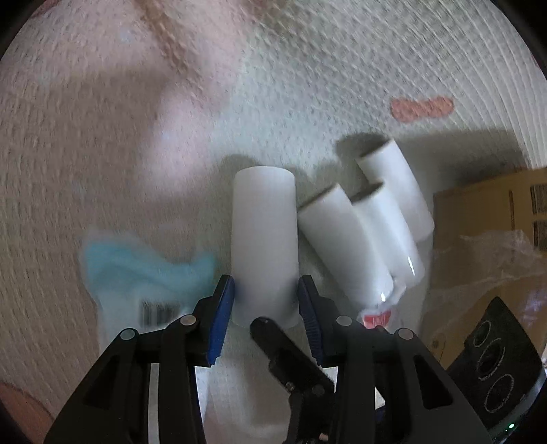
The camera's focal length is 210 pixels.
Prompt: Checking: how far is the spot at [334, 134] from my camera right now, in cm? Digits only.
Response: 16.6

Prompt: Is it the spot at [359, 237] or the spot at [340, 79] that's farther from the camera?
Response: spot at [359, 237]

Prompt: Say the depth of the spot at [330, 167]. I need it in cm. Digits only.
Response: 17.6

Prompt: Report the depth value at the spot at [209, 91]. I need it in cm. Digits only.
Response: 10.6

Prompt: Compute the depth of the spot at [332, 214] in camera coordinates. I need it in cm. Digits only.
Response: 13.9

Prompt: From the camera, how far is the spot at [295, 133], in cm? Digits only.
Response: 15.8

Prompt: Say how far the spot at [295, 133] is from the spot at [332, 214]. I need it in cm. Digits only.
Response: 7.3

